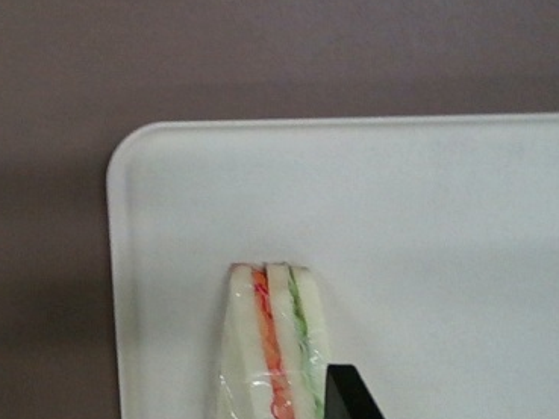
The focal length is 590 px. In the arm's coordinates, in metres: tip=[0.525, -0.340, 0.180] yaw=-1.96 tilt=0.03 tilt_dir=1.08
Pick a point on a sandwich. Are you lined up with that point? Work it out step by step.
Sandwich: at (265, 404)
Spot straight below the gripper: (188, 224)
Error right in the image: about 0.041 m
Error up in the image: about -0.082 m
Image right, in the arm's axes = (cos(yaw), sin(yaw)) = (cos(-1.96), sin(-1.96)) = (-0.379, -0.925)
Image up, in the arm's axes = (-sin(yaw), cos(yaw)) = (0.925, -0.379)
Move = error right * image right + error up * image up = 0.041 * (-0.379, -0.925) + (-0.082) * (0.925, -0.379) = (-0.091, -0.007) m
Target = tip + move = (0.525, -0.340) + (-0.091, -0.007) = (0.434, -0.347) m
Length of the move = sqrt((-0.091)^2 + (-0.007)^2) = 0.091 m
Lined up (within 0.02 m)? 0.091 >= 0.02, so no
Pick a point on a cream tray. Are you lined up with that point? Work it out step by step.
Cream tray: at (500, 238)
Spot straight below the gripper: (188, 224)
Error right in the image: about 0.180 m
Error up in the image: about -0.008 m
Image right, in the arm's axes = (cos(yaw), sin(yaw)) = (cos(-1.96), sin(-1.96)) = (-0.379, -0.925)
Image up, in the arm's axes = (-sin(yaw), cos(yaw)) = (0.925, -0.379)
Move = error right * image right + error up * image up = 0.180 * (-0.379, -0.925) + (-0.008) * (0.925, -0.379) = (-0.076, -0.163) m
Target = tip + move = (0.525, -0.340) + (-0.076, -0.163) = (0.449, -0.503) m
Length of the move = sqrt((-0.076)^2 + (-0.163)^2) = 0.180 m
Lined up (within 0.02 m)? 0.180 >= 0.02, so no
